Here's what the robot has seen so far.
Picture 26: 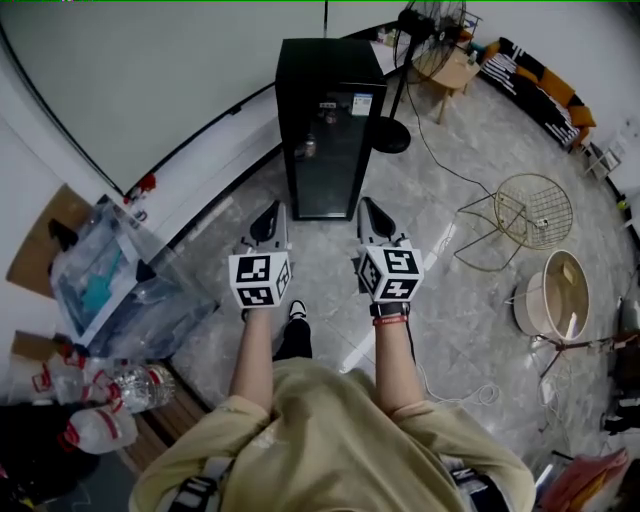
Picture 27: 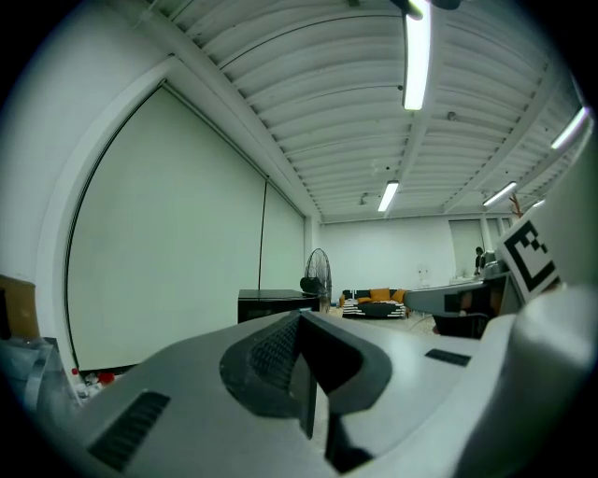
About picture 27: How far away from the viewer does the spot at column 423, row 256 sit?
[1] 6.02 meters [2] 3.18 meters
2
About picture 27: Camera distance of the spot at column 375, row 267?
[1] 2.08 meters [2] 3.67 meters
2
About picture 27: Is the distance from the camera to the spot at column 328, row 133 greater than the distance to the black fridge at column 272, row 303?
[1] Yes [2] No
1
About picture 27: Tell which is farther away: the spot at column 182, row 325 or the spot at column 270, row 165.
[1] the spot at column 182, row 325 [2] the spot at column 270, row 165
2
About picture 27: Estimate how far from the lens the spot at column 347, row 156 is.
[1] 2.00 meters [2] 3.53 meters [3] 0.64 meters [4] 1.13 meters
1
